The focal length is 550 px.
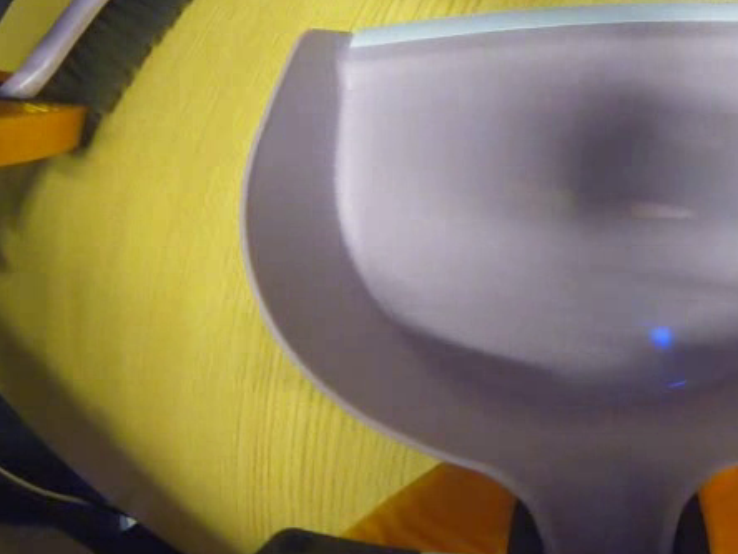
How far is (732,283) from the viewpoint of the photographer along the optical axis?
0.129 m

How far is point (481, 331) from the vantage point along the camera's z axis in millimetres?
165

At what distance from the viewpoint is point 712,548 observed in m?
0.073

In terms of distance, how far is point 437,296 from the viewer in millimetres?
172

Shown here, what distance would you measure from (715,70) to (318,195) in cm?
13.9

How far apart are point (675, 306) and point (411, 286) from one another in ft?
0.277

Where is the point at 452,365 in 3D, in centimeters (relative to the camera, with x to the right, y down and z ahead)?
(2.5, 3.1, 16.6)

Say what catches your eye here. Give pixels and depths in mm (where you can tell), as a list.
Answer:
- lilac dustpan [605, 197]: 148 mm
- broom [115, 5]

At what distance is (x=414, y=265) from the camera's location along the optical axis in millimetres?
176

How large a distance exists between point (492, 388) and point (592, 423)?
0.034 m

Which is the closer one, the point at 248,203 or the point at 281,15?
the point at 248,203

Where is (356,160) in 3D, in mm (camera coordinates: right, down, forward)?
(-6, -45, 185)

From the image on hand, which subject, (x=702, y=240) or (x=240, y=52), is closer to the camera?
(x=702, y=240)

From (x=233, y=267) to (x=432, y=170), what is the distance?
114 mm

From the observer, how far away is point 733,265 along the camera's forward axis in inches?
5.07

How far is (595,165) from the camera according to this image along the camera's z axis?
0.149m

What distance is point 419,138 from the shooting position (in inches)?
6.85

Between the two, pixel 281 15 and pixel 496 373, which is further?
pixel 281 15
